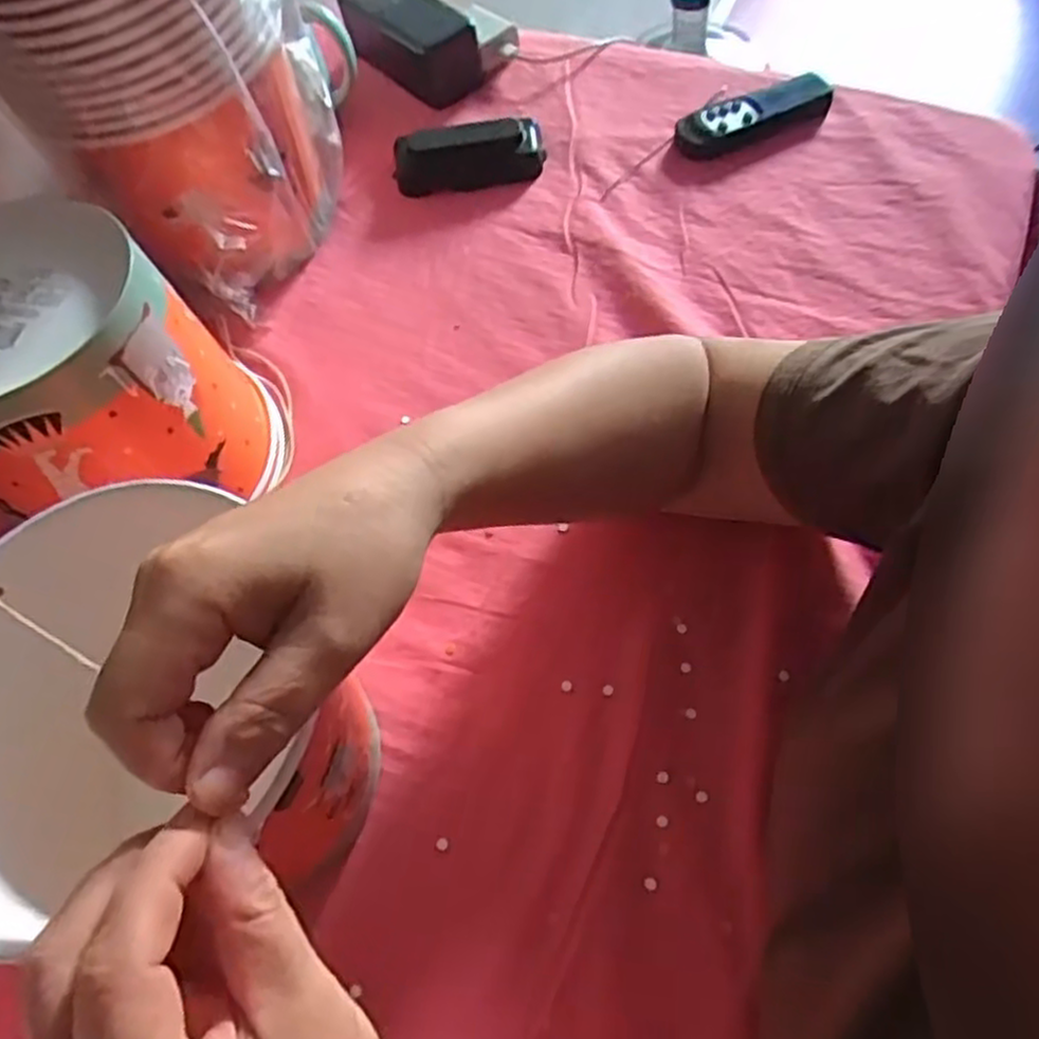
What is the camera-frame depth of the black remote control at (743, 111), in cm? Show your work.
Opposite edges: (674, 143), (833, 90)
Actual span parallel to the image plane: about 12.0 cm
Span in pixels = sqrt((833 - 674)^2 + (143 - 90)^2) = 168 px
Focal length: about 790 px
Depth = focal length * actual span / span in pixels = 790 * 12.0 / 168 = 56.4 cm
